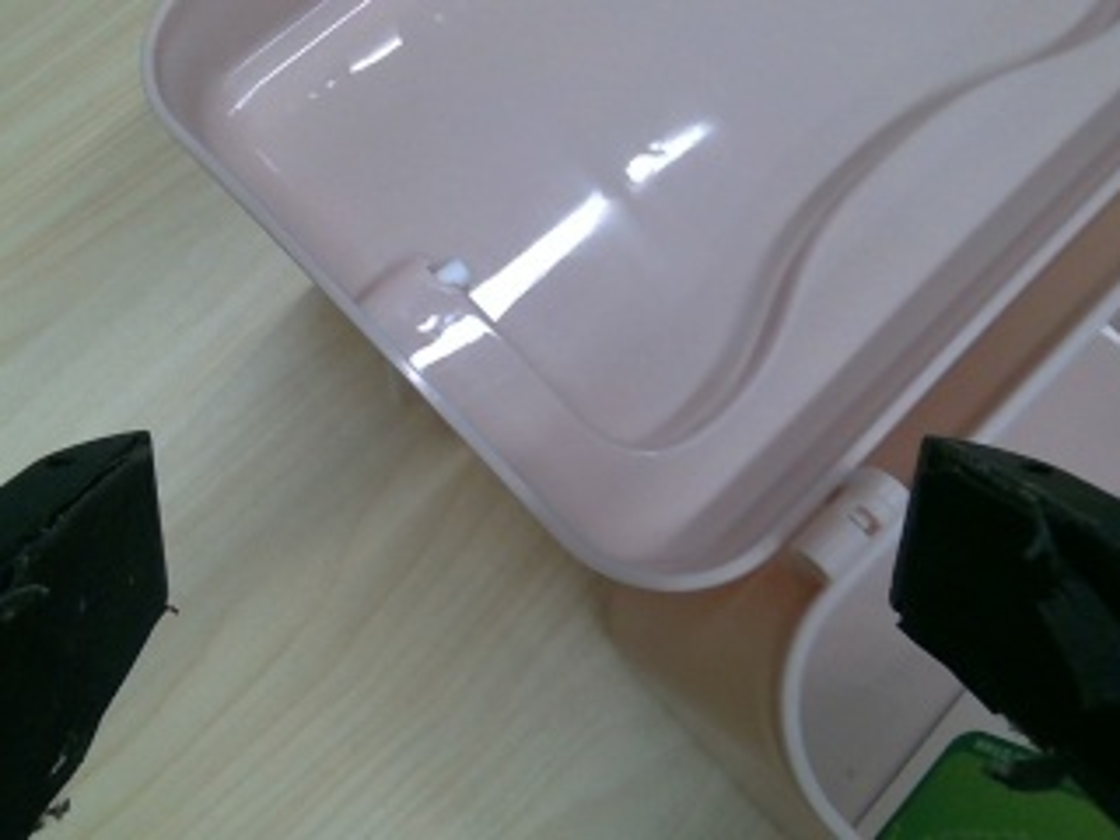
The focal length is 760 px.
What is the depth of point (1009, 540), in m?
0.075
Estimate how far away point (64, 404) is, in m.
0.242
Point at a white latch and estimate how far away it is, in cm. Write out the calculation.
Pixel: (862, 512)
Edge pixels: (817, 565), (891, 481)
Span in the image = sqrt((891 - 817)^2 + (565 - 481)^2) = 112 px
True span ≈ 1.9 cm
Depth = focal length * true span / span in the image = 760 * 1.9 / 112 = 12.9 cm
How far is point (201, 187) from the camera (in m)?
0.253
